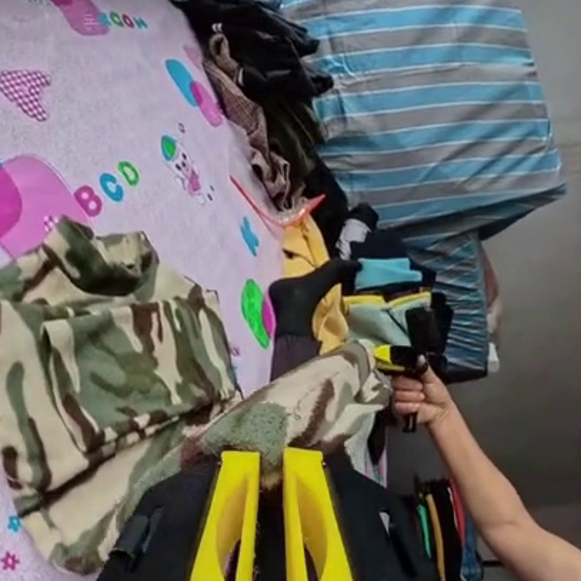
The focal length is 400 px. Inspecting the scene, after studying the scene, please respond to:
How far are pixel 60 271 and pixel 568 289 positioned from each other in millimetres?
2922

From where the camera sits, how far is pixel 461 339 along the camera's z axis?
2153mm

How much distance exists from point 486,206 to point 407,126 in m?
0.485

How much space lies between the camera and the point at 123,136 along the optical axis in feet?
2.063

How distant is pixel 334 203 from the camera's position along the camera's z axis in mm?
1603

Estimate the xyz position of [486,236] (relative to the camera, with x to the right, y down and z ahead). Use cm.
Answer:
(97.9, -33.7, 200.1)

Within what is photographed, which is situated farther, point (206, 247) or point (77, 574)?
point (206, 247)

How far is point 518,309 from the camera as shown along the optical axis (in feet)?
8.467

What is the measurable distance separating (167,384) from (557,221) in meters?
2.514

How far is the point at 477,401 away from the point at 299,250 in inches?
103.66

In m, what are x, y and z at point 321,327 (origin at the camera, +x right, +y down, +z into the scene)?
(0.081, 0.094, 1.063)

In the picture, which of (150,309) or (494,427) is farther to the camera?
(494,427)

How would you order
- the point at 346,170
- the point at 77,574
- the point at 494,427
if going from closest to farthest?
the point at 77,574
the point at 346,170
the point at 494,427

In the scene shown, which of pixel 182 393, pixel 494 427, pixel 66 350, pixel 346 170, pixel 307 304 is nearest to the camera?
pixel 66 350

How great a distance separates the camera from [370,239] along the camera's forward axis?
1.594 m

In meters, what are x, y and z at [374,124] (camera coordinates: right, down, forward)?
(0.311, -0.641, 1.522)

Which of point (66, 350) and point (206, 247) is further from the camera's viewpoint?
point (206, 247)

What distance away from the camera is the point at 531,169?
1.563 metres

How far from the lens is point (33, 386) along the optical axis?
0.991 ft

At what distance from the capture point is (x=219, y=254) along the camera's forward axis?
0.809 m

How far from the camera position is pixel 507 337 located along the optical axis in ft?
8.920

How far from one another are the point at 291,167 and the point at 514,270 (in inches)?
71.96

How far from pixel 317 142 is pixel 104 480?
1154mm
